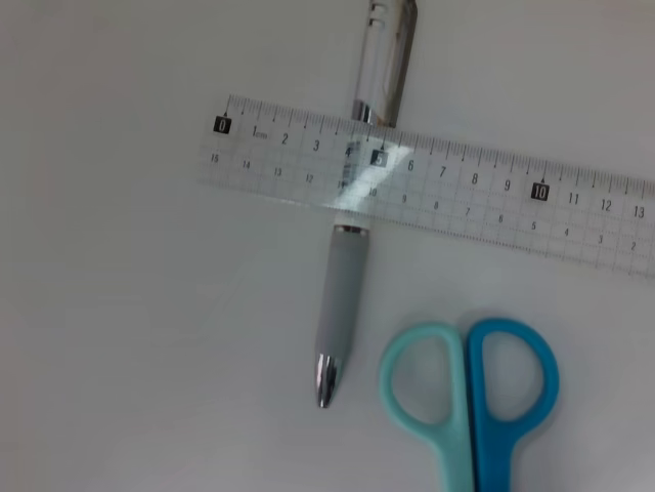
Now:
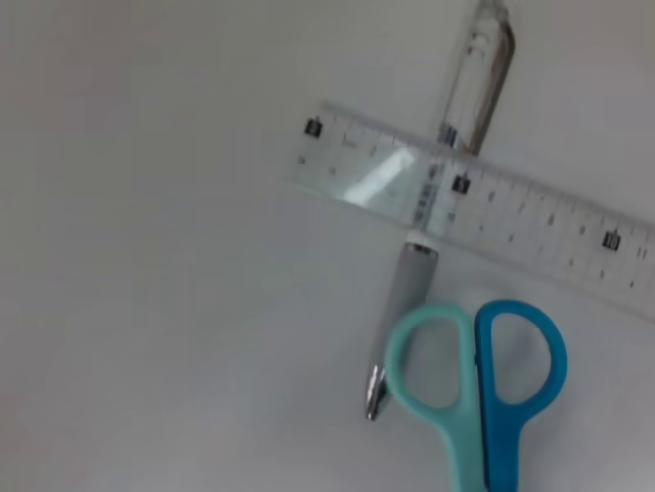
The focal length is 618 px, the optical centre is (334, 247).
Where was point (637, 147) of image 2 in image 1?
[552, 90]
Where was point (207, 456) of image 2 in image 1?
[166, 470]
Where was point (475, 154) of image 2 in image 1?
[391, 125]
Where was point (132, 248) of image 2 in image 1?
[62, 274]
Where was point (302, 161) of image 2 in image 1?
[215, 159]
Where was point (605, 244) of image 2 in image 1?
[534, 195]
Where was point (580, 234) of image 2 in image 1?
[506, 189]
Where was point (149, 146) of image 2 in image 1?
[63, 168]
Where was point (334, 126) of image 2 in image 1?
[242, 119]
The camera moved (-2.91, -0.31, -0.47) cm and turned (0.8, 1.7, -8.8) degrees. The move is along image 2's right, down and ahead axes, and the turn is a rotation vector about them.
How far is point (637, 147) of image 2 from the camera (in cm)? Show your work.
In image 1: (552, 90)
Lens distortion: small
Corrected for the turn = (552, 90) rotated by (-0.8, -1.7, 8.8) degrees = (551, 134)
Shift in x = 551 - 637 = -86 px
Pixels from centre = 551 - 334 = 217 px
Depth = (focal length × move right - pixels from centre × move ahead) / shift = (618 × (-2.91) - 217 × (-0.47)) / (-86) = (-1798.38 - (-101.99)) / (-86) = -1696.39 / (-86) = 19.7 cm
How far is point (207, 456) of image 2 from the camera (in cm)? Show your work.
In image 1: (166, 470)
Lens distortion: small
Corrected for the turn = (166, 470) rotated by (-0.8, -1.7, 8.8) degrees = (112, 452)
Shift in x = 112 - 207 = -95 px
Pixels from centre = 112 - 334 = -222 px
Depth = (focal length × move right - pixels from centre × move ahead) / shift = (618 × (-2.91) - (-222) × (-0.47)) / (-95) = (-1798.38 - 104.34) / (-95) = -1902.72 / (-95) = 20.0 cm
